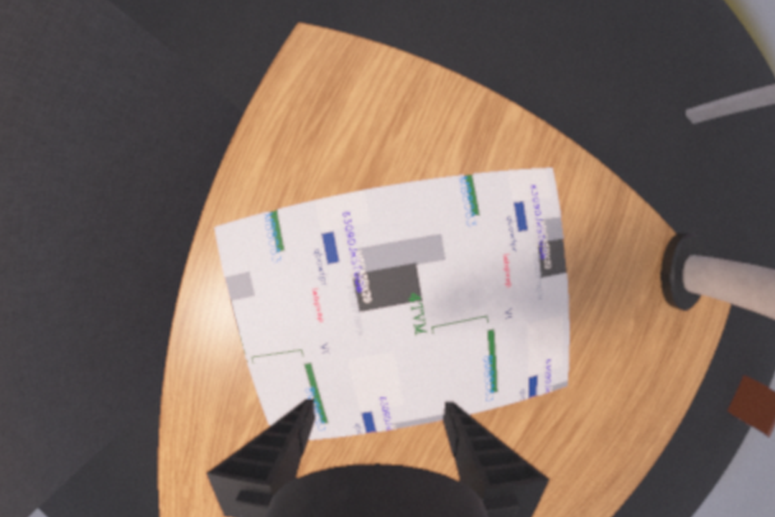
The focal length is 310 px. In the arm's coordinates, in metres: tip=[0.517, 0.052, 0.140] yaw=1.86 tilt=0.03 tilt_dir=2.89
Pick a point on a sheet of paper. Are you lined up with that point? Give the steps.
Sheet of paper: pixel (403, 300)
Where the gripper would land: (378, 341)
Offset right in the picture ≈ 0.021 m
Offset up in the picture ≈ 0.035 m
Picture right, in the arm's axes = (cos(yaw), sin(yaw)) = (cos(1.86), sin(1.86)) = (-0.285, 0.958)
Picture up, in the arm's axes = (-sin(yaw), cos(yaw)) = (-0.958, -0.285)
Move = offset right × picture right + offset up × picture up = 0.021 × (-0.285, 0.958) + 0.035 × (-0.958, -0.285) = (-0.040, 0.010) m
Target = tip + move = (0.517, 0.052) + (-0.040, 0.010) = (0.477, 0.062) m
Length of the move = √((-0.040)² + 0.010²) = 0.041 m
Lined up (within 0.02 m)? 0.041 ≥ 0.02, so no
